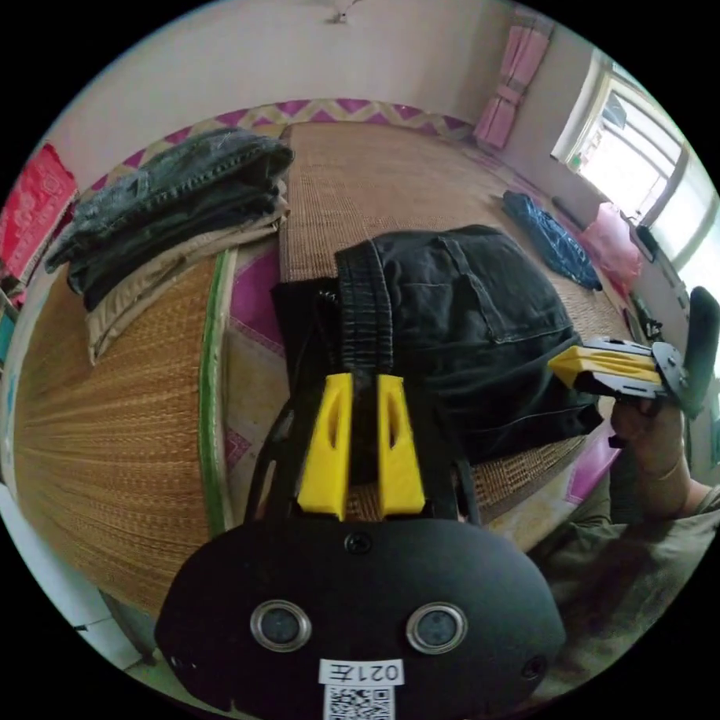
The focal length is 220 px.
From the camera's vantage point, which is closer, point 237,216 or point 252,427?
point 252,427

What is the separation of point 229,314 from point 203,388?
0.118m

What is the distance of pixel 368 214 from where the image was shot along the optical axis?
0.393 m

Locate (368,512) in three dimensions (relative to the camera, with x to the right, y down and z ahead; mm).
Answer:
(7, 147, 183)

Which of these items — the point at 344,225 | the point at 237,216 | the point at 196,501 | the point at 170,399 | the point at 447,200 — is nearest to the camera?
the point at 196,501

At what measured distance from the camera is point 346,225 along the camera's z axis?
0.365 meters

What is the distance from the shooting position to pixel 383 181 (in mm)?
491

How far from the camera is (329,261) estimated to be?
321 mm

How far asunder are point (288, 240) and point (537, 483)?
1.707 ft

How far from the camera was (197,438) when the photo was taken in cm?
18.7

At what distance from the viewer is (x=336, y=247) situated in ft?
1.100

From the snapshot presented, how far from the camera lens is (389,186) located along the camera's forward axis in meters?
0.477

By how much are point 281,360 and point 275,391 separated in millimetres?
39

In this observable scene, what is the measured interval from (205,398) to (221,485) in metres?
0.094

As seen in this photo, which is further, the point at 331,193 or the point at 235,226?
the point at 331,193

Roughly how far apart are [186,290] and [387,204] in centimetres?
42.7

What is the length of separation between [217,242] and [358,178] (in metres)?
0.422

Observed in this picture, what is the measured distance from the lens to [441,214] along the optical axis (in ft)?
1.431

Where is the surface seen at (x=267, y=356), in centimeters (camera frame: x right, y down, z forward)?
(-11.5, -0.5, 26.2)

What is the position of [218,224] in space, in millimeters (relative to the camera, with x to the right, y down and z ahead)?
(-216, -210, 264)

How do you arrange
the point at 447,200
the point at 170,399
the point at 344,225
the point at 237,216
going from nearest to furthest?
the point at 170,399 → the point at 237,216 → the point at 344,225 → the point at 447,200

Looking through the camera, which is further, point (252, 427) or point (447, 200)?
point (447, 200)

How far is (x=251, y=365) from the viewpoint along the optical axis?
0.256 m
